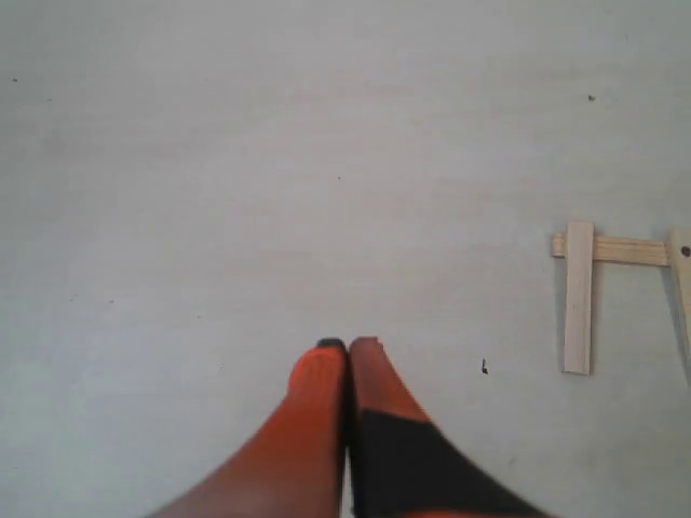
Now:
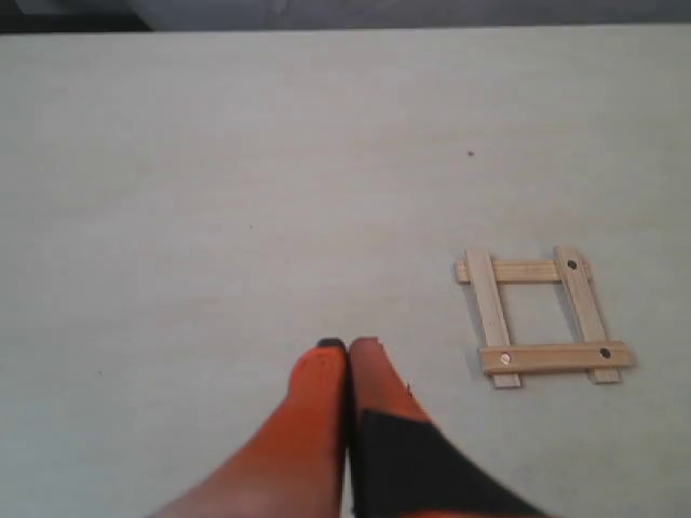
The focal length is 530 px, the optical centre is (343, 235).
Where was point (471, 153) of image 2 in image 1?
[591, 98]
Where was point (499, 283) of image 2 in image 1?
[597, 262]
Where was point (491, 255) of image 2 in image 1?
[596, 230]
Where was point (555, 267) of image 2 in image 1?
[666, 251]
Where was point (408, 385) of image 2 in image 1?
[483, 360]
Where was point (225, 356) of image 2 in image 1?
[309, 311]
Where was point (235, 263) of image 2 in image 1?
[323, 216]
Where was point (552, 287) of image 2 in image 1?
[659, 272]
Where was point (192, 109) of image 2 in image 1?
[288, 32]
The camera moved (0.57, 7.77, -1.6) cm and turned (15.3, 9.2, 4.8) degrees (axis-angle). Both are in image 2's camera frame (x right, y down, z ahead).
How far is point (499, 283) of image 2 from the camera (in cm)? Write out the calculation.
Same point in image 1: (597, 262)
Lens distortion: small
With the camera's turn undone = (597, 262) rotated by (-15.3, -9.2, -4.8) degrees = (515, 385)
Disparity in y = 385 − 283 = 102 px
Pixels from centre = 385 − 235 = 150 px
Depth = (focal length × move down − pixels from centre × move ahead) ÷ disparity = (530 × 7.77 − 150 × (-1.6)) ÷ 102 = (4118.1 − (-240)) ÷ 102 = 4358.1 ÷ 102 = 42.7 cm
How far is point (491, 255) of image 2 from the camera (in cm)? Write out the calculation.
Same point in image 1: (596, 230)
Lens distortion: small
With the camera's turn undone = (596, 230) rotated by (-15.3, -9.2, -4.8) degrees = (508, 353)
Disparity in y = 353 − 255 = 98 px
Pixels from centre = 353 − 235 = 118 px
Depth = (focal length × move down − pixels from centre × move ahead) ÷ disparity = (530 × 7.77 − 118 × (-1.6)) ÷ 98 = (4118.1 − (-188.8)) ÷ 98 = 4306.9 ÷ 98 = 43.9 cm
